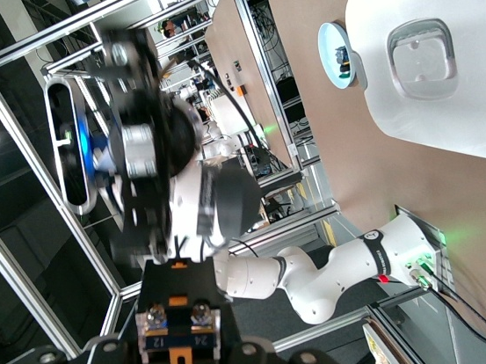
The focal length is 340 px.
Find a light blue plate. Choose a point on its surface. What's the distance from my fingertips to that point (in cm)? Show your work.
Where the fingertips would meet: pixel (187, 322), depth: about 16.4 cm
Light blue plate: pixel (333, 38), depth: about 92.1 cm
Ahead = object depth - fingertip depth = 92.1 - 16.4 = 75.7 cm
Right of the fingertips: about 34.9 cm
Down from the fingertips: about -49.7 cm
Straight-line distance = sqrt(ahead^2 + right^2 + down^2) = sqrt(75.7^2 + 34.9^2 + (-49.7)^2) = 97.0 cm
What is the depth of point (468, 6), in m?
0.323
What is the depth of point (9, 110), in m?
1.313
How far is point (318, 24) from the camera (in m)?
1.003
